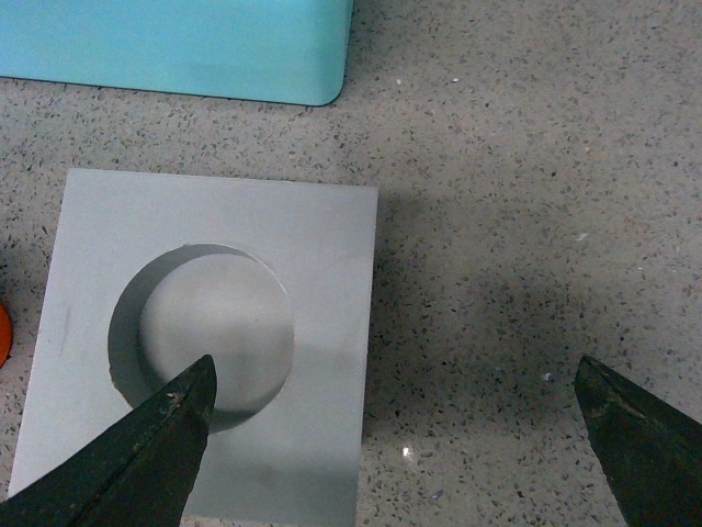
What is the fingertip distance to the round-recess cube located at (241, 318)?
4.6 cm.
